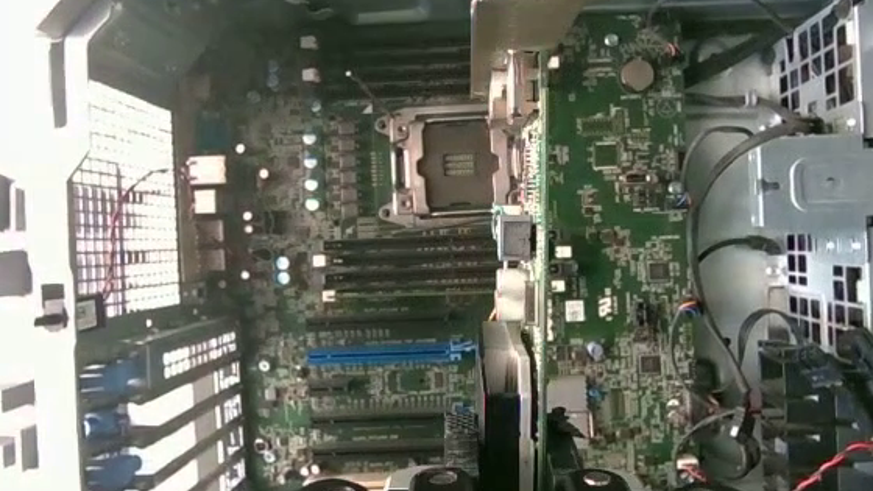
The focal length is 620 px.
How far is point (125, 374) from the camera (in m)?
0.28
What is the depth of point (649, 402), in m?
0.39
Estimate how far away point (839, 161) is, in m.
0.30
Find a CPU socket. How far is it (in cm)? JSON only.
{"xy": [449, 167], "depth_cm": 38.5}
